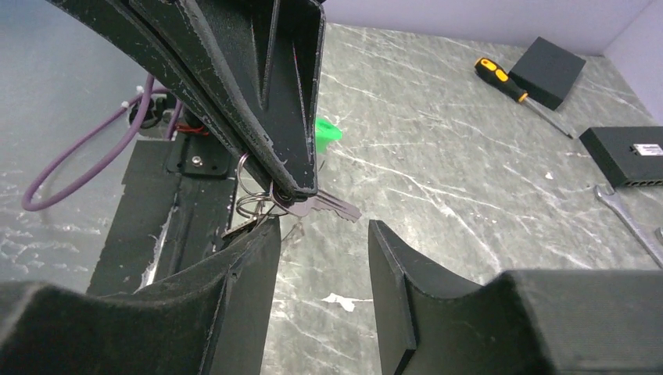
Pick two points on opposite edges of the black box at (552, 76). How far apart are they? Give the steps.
Real size ≈ 9.8 cm
Endpoints: (521, 58), (571, 87)
Size in pixels = √((571 - 521)² + (87 - 58)²) = 58 px
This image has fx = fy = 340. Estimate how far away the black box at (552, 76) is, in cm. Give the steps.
Depth = focal length × real size / size in pixels = 340 × 9.8 / 58 = 57.4 cm
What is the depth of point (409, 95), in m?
0.543
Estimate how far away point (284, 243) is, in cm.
37.4
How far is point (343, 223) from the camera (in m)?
0.399
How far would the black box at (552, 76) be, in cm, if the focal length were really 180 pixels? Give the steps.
Depth = focal length × real size / size in pixels = 180 × 9.8 / 58 = 30.4 cm
